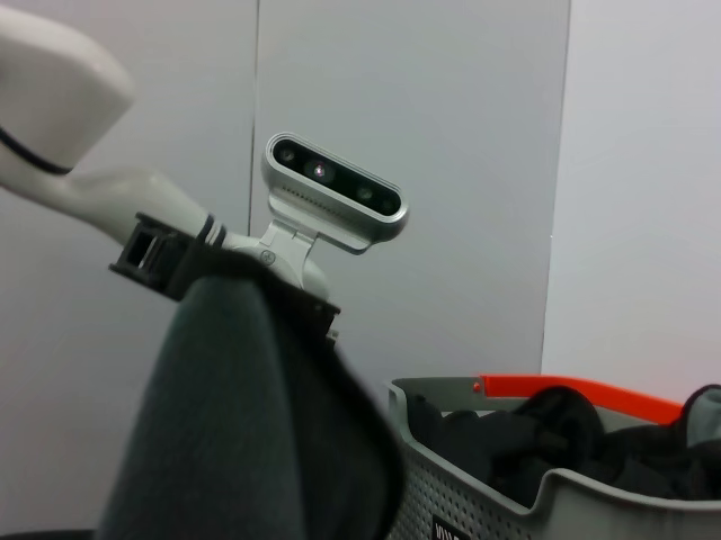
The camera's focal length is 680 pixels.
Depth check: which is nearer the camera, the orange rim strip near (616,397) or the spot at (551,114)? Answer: Should be the orange rim strip near (616,397).
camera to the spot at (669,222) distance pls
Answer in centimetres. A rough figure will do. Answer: Somewhere near 73 cm.
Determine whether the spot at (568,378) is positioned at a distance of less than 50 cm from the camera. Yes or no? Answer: No.
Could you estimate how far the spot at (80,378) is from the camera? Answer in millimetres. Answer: 734 mm.
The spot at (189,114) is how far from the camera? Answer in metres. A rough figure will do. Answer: Close to 0.75 m.
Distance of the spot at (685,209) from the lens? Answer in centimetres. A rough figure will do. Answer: 71 cm or so.
